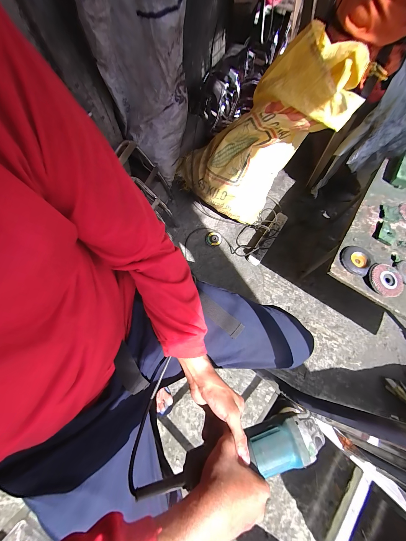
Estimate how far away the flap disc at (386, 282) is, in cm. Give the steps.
Edge pixels: (368, 281), (403, 281)
Actual size ≈ 10.0 cm
Size in the image = 403 − 368 = 35 px
Focal length ≈ 190 px
Distance from the camera = focal length × actual size / size in the image = 190 × 10.0 / 35 = 54.3 cm
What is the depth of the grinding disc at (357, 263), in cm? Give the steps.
Edge pixels: (339, 260), (371, 261)
Actual size ≈ 9.5 cm
Size in the image = √((371 − 339)² + (261 − 260)²) = 32 px
Distance from the camera = focal length × actual size / size in the image = 190 × 9.5 / 32 = 56.4 cm
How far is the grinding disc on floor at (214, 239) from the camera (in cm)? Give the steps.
Edge pixels: (205, 239), (222, 239)
Actual size ≈ 9.3 cm
Size in the image = 222 − 205 = 17 px
Distance from the camera = focal length × actual size / size in the image = 190 × 9.3 / 17 = 103.9 cm
